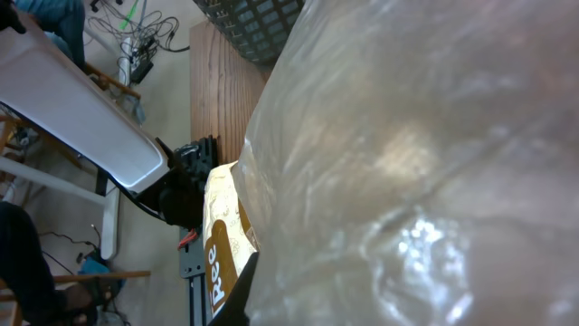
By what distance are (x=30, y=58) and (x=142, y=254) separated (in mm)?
1428

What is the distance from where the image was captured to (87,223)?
170.5cm

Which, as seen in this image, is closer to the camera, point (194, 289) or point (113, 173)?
point (113, 173)

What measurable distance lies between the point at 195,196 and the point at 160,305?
112.8cm

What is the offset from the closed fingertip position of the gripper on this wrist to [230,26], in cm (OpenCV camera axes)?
(-10.0, -27.2, 42.0)

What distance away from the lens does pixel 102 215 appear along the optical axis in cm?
168.6

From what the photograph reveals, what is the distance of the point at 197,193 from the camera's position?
41.9cm

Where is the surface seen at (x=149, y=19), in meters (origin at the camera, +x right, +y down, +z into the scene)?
(-1.287, -1.332, 2.729)

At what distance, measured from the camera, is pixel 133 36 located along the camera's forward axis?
8.638ft

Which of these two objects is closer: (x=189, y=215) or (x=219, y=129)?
(x=189, y=215)

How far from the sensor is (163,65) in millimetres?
2314

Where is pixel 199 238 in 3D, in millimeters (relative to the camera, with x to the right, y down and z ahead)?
(-140, 123, 468)

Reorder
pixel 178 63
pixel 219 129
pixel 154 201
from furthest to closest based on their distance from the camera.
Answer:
pixel 178 63 > pixel 219 129 > pixel 154 201

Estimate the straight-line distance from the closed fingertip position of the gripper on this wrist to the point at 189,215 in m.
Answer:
0.365

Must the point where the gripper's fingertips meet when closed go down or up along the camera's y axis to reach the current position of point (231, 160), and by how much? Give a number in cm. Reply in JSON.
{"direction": "up", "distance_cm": 3.7}

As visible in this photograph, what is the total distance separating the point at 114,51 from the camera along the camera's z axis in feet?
8.529

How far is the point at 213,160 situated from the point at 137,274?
1.108 metres

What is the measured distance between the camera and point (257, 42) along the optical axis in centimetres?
54.5

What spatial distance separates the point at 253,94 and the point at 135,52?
8.003 feet

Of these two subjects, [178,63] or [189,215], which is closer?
[189,215]

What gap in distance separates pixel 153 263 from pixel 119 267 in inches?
8.18

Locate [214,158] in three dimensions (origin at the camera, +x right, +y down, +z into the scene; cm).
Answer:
(-13.6, -0.7, 55.3)

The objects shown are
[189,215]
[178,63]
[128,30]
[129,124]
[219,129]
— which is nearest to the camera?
[129,124]

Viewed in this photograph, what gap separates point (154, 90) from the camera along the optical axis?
7.267 ft

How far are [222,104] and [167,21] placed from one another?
8.050ft

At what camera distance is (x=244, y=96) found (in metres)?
0.612
